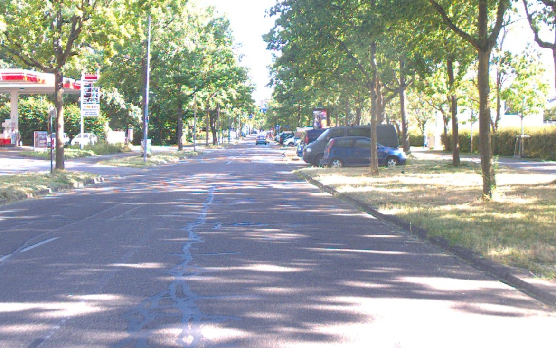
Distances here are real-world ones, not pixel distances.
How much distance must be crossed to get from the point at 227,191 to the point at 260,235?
365 inches

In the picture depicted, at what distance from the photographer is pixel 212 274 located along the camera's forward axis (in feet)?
27.6

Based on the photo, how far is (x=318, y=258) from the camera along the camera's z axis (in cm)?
984

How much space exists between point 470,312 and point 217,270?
9.83ft

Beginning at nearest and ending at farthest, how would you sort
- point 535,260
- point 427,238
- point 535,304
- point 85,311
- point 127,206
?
1. point 85,311
2. point 535,304
3. point 535,260
4. point 427,238
5. point 127,206

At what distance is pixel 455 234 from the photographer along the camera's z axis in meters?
11.5

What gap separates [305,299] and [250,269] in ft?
5.26

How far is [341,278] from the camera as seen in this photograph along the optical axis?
8.45 metres

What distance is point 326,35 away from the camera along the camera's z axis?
92.4ft

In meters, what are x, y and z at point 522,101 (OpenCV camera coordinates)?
(14.13, -4.03, 44.77)

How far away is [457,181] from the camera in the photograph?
79.9ft

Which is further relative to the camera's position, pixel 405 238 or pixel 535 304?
pixel 405 238

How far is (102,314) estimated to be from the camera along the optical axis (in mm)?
6670

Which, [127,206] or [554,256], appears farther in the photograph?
[127,206]

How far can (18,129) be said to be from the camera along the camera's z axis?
6320 cm

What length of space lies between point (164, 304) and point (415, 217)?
7872 mm

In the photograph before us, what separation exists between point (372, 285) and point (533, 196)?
1216 cm

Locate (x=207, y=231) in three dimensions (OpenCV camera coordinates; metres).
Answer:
(-1.12, 0.87, 12.25)

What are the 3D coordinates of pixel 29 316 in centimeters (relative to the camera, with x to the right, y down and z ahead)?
(-210, 115, 648)

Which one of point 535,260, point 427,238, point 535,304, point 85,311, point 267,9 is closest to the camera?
point 85,311

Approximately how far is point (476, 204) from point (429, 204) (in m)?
0.99

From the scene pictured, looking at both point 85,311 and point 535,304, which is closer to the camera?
point 85,311

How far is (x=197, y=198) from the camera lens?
19.2 meters
